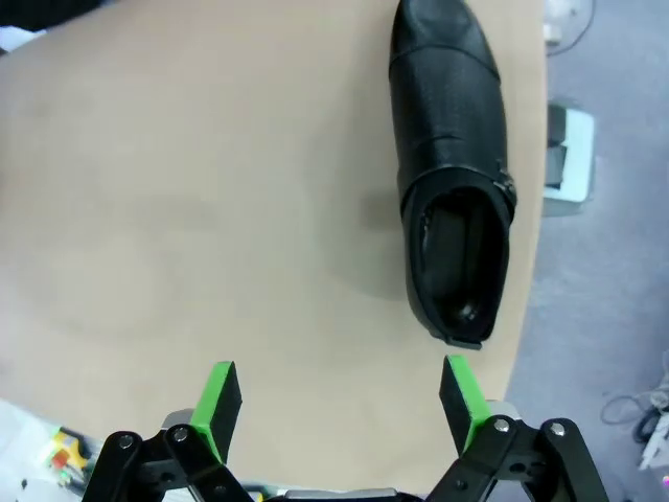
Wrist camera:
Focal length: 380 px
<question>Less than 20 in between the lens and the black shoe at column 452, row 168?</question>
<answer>Yes</answer>
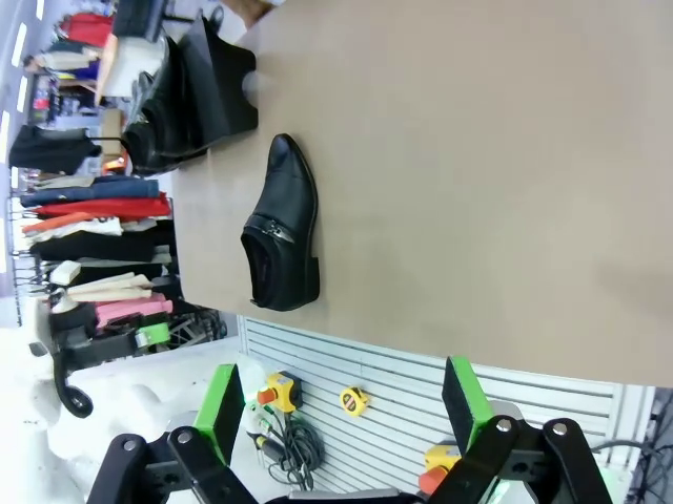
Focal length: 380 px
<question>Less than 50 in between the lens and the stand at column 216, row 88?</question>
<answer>Yes</answer>
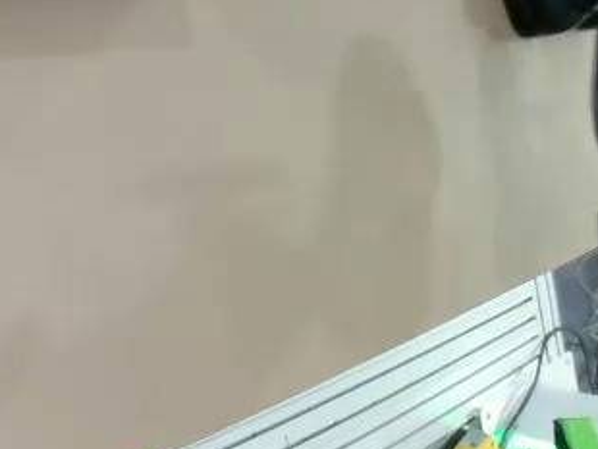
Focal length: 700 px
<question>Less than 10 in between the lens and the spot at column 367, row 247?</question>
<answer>No</answer>
